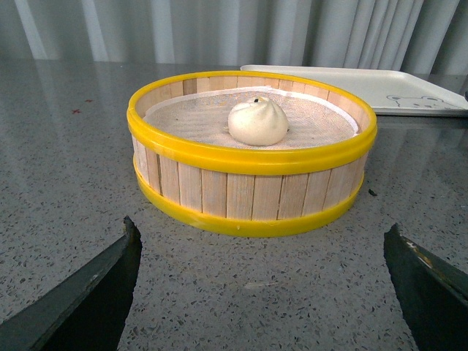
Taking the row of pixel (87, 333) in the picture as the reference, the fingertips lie above it.
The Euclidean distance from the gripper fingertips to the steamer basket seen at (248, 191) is 9 cm.
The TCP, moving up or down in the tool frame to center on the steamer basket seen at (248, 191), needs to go 3 cm down.
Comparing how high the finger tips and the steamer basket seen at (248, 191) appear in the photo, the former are lower.
